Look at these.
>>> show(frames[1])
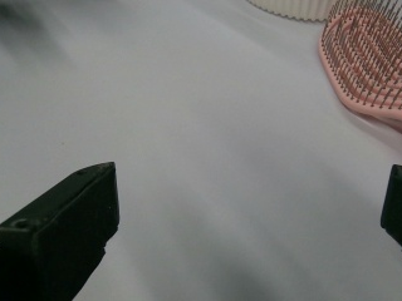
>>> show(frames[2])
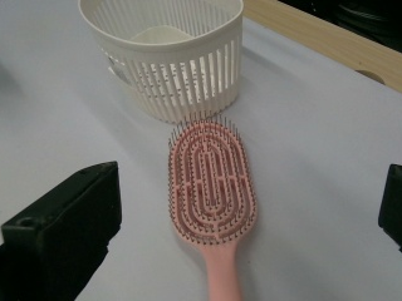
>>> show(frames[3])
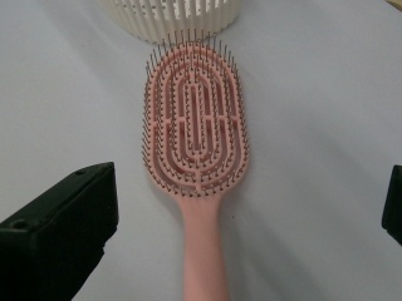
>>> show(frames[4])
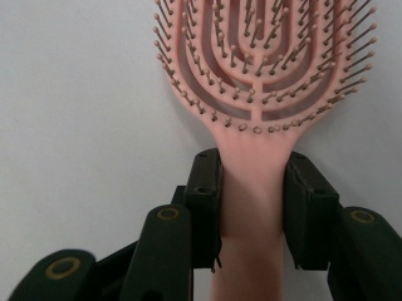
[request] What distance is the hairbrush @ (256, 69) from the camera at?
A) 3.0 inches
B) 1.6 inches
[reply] A
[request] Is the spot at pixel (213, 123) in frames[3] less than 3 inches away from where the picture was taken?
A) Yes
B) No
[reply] B
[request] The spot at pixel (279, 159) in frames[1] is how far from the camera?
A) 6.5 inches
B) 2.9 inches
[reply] A
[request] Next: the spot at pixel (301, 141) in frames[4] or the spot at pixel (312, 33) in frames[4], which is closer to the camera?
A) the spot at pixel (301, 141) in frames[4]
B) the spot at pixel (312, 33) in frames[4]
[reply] B
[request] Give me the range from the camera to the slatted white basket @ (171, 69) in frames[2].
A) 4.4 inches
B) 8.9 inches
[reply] B
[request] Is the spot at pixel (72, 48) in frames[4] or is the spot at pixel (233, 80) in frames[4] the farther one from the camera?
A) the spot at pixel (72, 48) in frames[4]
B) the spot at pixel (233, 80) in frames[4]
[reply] A
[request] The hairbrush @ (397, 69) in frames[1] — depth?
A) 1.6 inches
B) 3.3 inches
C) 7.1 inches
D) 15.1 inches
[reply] C
